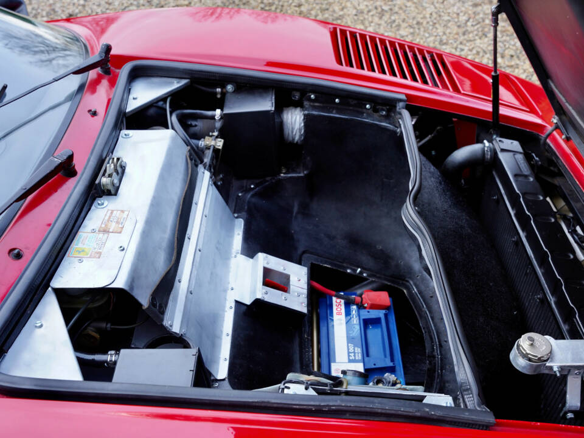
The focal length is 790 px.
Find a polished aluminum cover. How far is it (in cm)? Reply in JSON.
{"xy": [131, 221], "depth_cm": 190.9}
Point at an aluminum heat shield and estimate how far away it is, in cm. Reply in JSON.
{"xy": [206, 277], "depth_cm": 208.9}
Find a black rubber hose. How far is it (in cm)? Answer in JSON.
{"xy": [184, 134], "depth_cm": 223.9}
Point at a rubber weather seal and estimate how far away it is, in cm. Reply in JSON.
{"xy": [438, 271], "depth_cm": 195.6}
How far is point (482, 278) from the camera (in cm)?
216.9
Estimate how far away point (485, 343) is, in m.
2.070
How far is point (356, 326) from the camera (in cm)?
223.8
